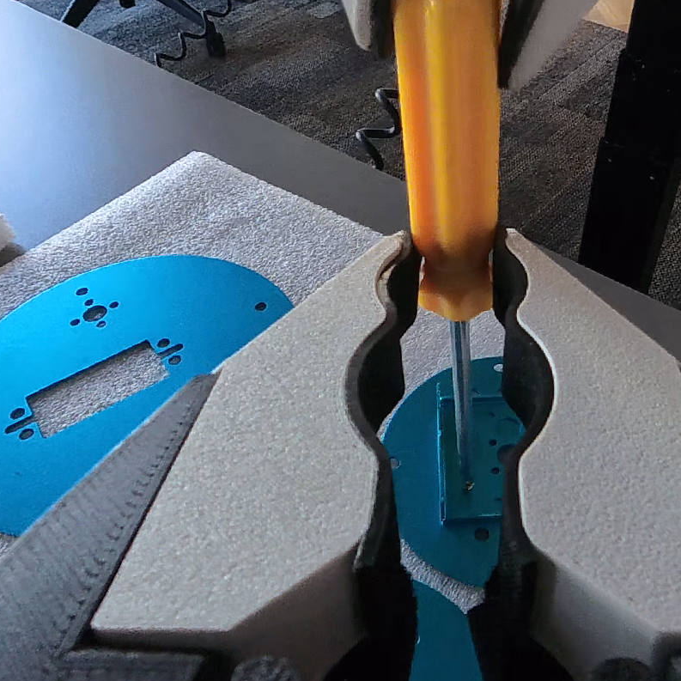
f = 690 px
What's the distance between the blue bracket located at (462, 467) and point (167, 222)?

Around 17.7 cm.

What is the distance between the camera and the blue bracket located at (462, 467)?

Around 20.5 cm.

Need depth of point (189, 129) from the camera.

Around 37.1 cm.

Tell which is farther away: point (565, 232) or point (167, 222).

Point (565, 232).

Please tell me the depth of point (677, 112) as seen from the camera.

Around 57.7 cm.

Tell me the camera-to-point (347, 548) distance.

Around 7.4 cm.

